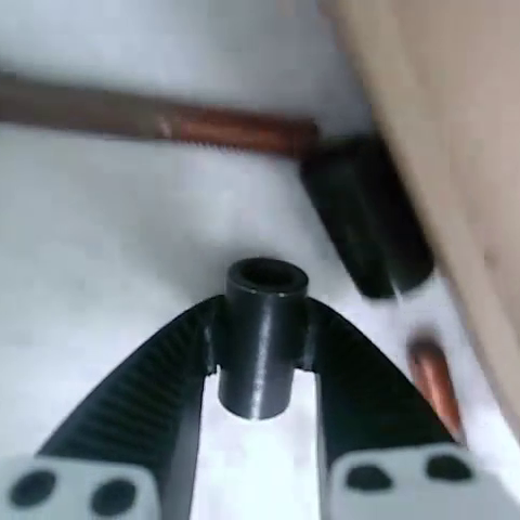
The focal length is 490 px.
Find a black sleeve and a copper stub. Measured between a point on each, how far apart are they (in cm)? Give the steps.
Black sleeve: pixel (257, 379), depth: about 12.1 cm
Copper stub: pixel (433, 379), depth: about 14.4 cm
Gap across the image: about 5.1 cm
Depth gap = 14.4 - 12.1 = 2.3 cm
Total distance = sqrt(gap across the image^2 + depth gap^2) = sqrt(5.1^2 + 2.3^2) = 5.6 cm
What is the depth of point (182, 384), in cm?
10.1
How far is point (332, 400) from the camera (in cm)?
9.8
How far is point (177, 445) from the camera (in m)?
0.088
